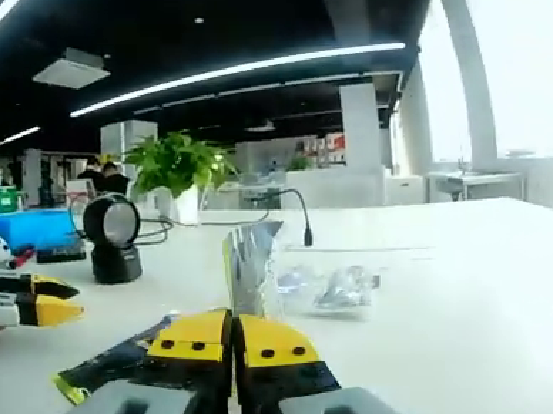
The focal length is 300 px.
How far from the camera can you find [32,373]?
160mm

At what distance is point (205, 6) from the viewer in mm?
2558

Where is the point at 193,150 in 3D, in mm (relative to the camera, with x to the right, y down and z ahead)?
(-263, -178, 919)

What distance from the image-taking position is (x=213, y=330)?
9.4 centimetres

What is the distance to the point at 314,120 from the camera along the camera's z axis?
5.43m

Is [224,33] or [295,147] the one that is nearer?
[224,33]

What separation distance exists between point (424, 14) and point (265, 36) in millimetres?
2066

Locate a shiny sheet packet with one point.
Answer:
(250,263)

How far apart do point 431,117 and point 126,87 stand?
4620 millimetres

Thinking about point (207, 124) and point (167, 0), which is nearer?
point (167, 0)

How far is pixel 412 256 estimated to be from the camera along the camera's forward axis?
18.47 inches

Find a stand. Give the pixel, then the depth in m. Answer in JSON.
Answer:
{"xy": [111, 238], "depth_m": 0.396}

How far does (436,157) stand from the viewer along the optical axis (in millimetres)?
3485

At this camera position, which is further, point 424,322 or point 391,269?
point 391,269

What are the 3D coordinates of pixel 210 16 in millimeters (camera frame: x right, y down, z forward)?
(-690, -2068, 2756)

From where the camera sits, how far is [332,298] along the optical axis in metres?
0.34

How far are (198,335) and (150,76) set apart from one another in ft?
15.60

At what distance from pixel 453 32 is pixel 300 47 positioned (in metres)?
2.22

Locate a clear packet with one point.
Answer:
(331, 286)

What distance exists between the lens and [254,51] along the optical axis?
3689 mm

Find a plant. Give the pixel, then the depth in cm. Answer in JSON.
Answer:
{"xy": [171, 165], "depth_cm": 90.5}
